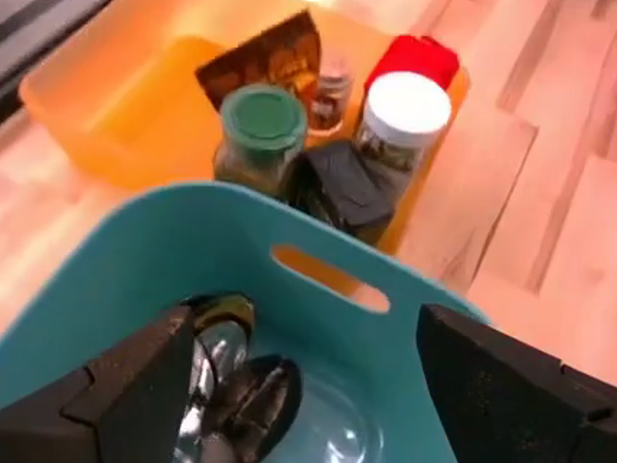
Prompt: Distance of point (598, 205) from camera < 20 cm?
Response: nope

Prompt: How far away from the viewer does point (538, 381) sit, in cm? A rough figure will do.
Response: 7 cm

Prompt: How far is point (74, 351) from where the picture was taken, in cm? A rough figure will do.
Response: 20 cm

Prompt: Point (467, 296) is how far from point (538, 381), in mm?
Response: 270 mm

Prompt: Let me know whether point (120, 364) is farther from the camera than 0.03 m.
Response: yep

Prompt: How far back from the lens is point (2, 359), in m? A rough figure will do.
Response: 0.16 m

